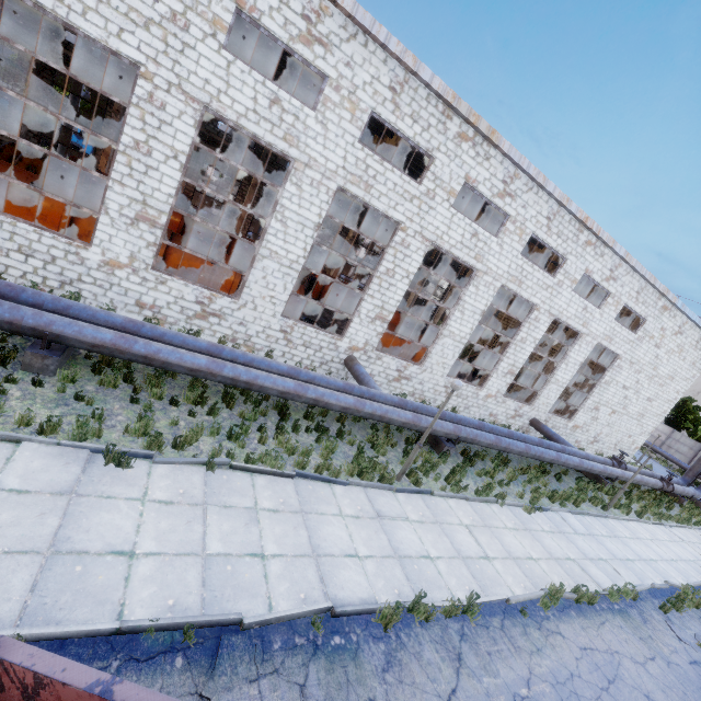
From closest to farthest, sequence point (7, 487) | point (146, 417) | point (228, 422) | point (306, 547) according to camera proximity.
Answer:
1. point (7, 487)
2. point (306, 547)
3. point (146, 417)
4. point (228, 422)

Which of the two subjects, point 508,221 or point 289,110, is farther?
point 508,221

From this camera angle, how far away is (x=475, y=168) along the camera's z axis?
13547 millimetres

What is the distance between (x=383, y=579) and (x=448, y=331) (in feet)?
38.6

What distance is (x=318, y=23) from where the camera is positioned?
10.1 m

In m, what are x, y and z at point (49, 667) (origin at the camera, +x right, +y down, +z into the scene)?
(-1.14, 1.21, 1.33)

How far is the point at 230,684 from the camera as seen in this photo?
4.27 m

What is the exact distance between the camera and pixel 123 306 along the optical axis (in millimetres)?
11438

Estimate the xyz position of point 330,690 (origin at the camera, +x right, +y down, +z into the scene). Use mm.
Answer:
(-273, 4575, 4715)

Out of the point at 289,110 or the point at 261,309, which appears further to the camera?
the point at 261,309

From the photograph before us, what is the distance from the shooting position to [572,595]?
8.91m

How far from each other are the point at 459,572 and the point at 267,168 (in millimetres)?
27690

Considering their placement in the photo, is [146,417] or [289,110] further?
[289,110]

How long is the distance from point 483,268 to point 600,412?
632 inches

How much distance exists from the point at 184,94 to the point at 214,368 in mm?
7729

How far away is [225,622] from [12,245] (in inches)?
450

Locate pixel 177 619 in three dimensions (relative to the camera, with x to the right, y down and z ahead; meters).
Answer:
(-2.22, 3.46, 4.52)

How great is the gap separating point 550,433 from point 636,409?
10.5 meters

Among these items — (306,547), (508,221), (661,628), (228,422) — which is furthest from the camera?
(508,221)

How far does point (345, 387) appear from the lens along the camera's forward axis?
11.7m

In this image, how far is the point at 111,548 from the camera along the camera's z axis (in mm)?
5051

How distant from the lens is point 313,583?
237 inches

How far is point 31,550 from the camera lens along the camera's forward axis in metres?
4.58
